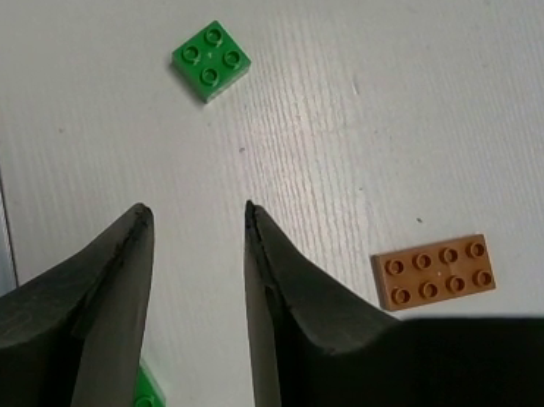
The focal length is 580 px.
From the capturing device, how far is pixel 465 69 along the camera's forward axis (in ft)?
1.158

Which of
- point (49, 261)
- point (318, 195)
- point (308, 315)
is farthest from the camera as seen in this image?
point (318, 195)

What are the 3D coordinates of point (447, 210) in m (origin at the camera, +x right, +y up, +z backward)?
(0.102, -0.003, -0.346)

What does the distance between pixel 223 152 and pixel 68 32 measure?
114 mm

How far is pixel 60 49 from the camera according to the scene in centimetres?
31.4

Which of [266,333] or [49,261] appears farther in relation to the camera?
[49,261]

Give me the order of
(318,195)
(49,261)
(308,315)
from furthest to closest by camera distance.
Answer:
(318,195), (49,261), (308,315)

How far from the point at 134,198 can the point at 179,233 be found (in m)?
0.032

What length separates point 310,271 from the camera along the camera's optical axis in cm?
10.2

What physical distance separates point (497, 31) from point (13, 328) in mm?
357

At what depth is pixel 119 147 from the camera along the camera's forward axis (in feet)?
1.038

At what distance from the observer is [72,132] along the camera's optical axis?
1.025 feet

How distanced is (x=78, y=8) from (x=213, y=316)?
19.2 centimetres

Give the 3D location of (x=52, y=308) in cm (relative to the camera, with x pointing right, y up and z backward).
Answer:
(-3.1, -1.5, -8.1)

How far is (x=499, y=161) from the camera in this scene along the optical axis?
0.353 m

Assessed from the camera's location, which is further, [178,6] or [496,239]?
[496,239]

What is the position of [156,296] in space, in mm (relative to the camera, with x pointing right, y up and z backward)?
(-64, -51, -315)

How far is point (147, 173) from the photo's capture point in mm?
318

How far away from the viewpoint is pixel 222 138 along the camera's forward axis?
12.83 inches

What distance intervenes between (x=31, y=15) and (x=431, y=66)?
0.783 feet

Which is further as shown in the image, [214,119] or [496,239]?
[496,239]

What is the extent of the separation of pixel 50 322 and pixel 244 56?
0.257 m

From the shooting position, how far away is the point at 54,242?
0.308 m
